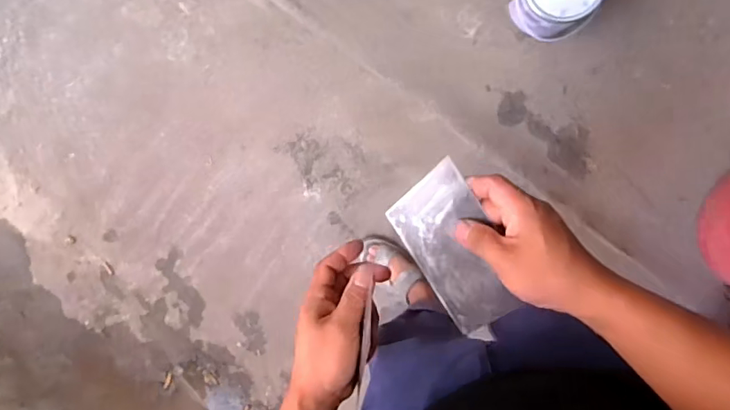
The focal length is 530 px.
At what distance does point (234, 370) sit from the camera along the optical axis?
1.55m

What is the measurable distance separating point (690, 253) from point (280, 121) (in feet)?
3.35

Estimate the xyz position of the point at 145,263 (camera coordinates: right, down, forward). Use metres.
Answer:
(-0.642, 0.171, 1.521)

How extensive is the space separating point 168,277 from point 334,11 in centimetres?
87.4

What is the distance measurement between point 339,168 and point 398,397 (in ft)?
2.40

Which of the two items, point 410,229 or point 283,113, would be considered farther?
point 283,113

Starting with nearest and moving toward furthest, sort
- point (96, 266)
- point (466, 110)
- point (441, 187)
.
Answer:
point (441, 187) → point (466, 110) → point (96, 266)

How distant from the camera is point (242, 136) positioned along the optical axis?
133.9cm

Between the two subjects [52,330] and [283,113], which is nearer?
[283,113]

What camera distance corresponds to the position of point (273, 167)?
4.426 feet

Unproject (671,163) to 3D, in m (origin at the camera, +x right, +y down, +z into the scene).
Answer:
(0.714, -0.098, 1.247)

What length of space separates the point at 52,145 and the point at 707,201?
170.9 centimetres

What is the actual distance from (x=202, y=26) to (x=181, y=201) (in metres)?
0.47

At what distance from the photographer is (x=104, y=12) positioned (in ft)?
4.34

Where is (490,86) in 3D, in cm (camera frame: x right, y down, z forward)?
(29.6, -27.9, 125.2)

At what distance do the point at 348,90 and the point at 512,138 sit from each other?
41.1 centimetres

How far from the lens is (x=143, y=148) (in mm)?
1387

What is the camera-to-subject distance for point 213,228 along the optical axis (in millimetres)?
1431

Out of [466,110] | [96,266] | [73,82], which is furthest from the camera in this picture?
[96,266]

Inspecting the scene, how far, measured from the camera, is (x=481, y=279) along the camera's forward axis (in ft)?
1.49

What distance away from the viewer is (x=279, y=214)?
138.5cm

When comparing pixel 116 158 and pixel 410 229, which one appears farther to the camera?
pixel 116 158

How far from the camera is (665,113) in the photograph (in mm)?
1243
